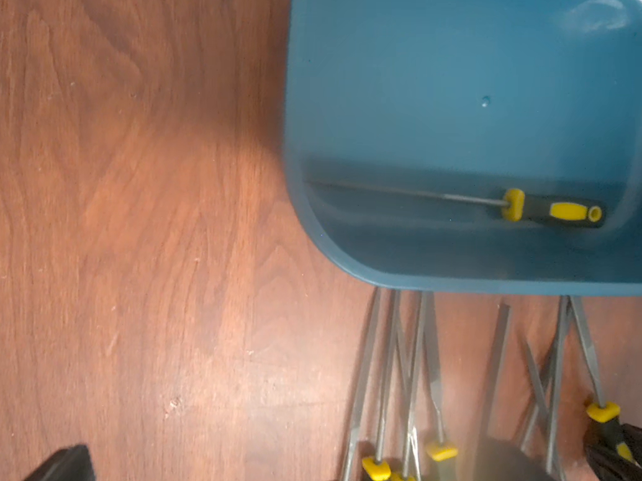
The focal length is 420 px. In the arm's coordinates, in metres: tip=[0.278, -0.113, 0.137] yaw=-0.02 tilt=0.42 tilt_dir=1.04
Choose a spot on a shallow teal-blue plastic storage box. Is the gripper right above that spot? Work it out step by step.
Shallow teal-blue plastic storage box: at (559, 23)
Spot straight below the gripper: (238, 293)
Gap right in the image ≈ 0.181 m
Gap up in the image ≈ 0.136 m
Image right, in the arm's axes = (cos(yaw), sin(yaw)) = (cos(-0.02), sin(-0.02)) = (1.000, -0.020)
Image up, in the arm's axes = (-sin(yaw), cos(yaw)) = (0.020, 1.000)
Move = gap right × image right + gap up × image up = 0.181 × (1.000, -0.020) + 0.136 × (0.020, 1.000) = (0.184, 0.132) m
Target = tip + move = (0.278, -0.113) + (0.184, 0.132) = (0.462, 0.019) m
Distance to move = √(0.184² + 0.132²) = 0.226 m
Lined up (within 0.02 m)? 0.226 ≥ 0.02, so no
